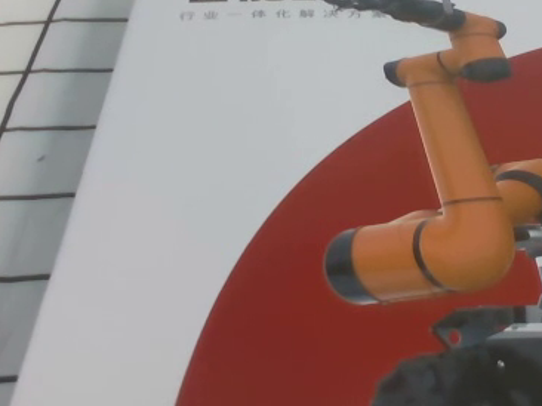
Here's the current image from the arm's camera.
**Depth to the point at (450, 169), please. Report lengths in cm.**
25.4

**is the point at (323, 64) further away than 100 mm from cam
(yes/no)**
Yes

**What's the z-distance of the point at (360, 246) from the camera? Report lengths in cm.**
23.8

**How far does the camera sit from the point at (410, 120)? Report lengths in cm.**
27.5

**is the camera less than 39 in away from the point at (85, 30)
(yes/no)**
Yes

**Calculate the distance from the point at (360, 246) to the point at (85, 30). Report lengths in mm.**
218

